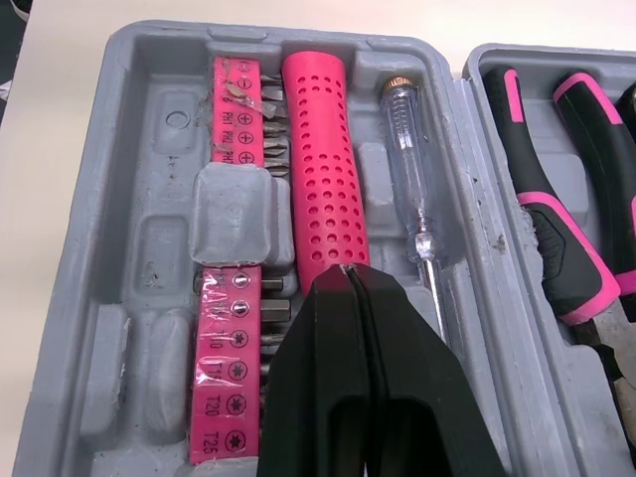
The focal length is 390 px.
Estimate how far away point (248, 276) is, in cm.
10.4
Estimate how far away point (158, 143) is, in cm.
13.1
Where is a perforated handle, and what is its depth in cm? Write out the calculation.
Location: (324, 169)
Endpoints: (292, 174), (355, 168)
Size in the image = sqrt((355 - 292)**2 + (174 - 168)**2) = 63 px
Physical size ~ 2.0 cm
Distance from the camera = focal length * physical size / size in the image = 390 * 2.0 / 63 = 12.4 cm
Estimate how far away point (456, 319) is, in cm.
10.8
